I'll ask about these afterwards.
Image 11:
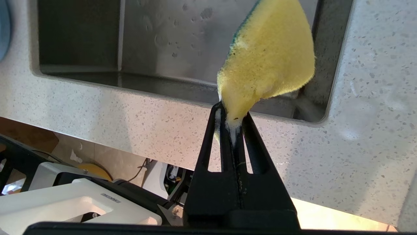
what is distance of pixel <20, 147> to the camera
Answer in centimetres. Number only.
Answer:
46.2
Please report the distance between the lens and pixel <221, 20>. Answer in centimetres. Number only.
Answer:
47.2
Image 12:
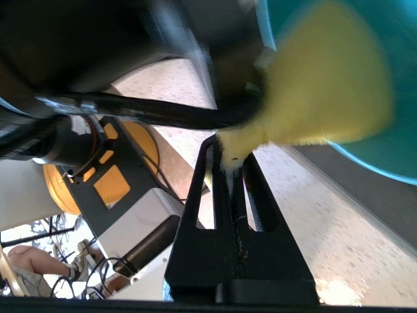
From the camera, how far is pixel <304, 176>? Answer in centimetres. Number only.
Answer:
28.6
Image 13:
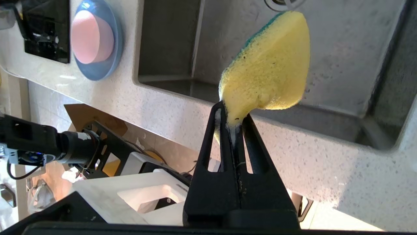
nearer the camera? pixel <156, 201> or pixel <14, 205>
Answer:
pixel <156, 201>
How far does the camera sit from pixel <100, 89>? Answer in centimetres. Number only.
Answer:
57.2
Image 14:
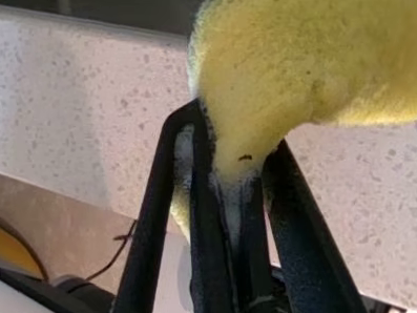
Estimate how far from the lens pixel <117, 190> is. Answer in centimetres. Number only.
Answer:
37.7
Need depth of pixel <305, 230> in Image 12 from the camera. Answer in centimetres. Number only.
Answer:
29.4
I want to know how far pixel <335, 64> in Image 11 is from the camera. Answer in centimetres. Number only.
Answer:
25.1
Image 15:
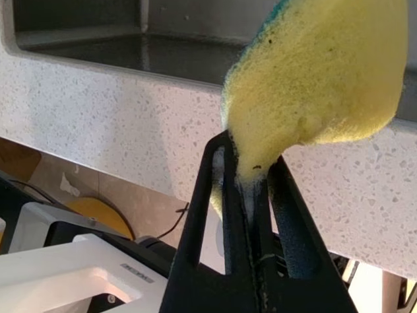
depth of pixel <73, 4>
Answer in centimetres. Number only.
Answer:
52.7
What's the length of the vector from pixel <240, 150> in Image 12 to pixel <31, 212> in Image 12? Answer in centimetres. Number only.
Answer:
159.9
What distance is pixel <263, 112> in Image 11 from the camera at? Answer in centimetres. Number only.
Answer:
28.7
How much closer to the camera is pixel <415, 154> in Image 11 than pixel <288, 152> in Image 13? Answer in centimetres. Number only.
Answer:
10.8
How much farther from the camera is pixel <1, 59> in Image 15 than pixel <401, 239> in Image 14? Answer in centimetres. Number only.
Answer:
15.0
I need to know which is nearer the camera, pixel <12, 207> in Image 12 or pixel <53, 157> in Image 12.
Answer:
pixel <53, 157> in Image 12
